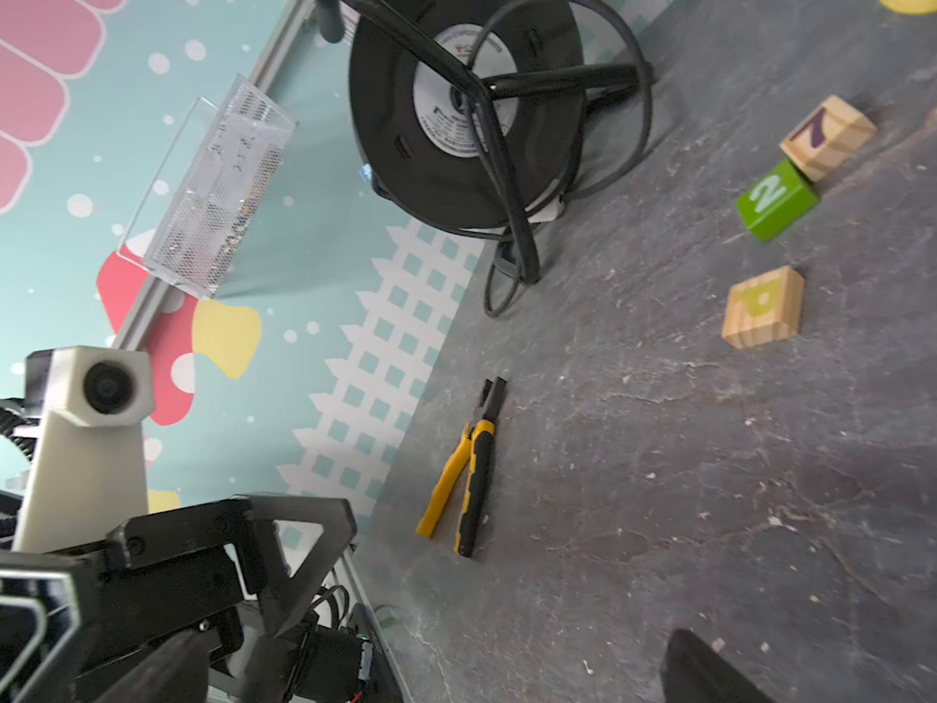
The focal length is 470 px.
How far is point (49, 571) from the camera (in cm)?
11.6
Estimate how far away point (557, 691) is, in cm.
26.4
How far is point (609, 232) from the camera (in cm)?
42.2
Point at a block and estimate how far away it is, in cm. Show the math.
Position in the image: (763, 307)
Edges: (756, 277), (771, 341)
Apparent size = √((771 − 756)² + (341 − 277)²) = 66 px
Real size ≈ 3.2 cm
Distance from the camera = focal length × real size ÷ apparent size = 470 × 3.2 ÷ 66 = 22.8 cm
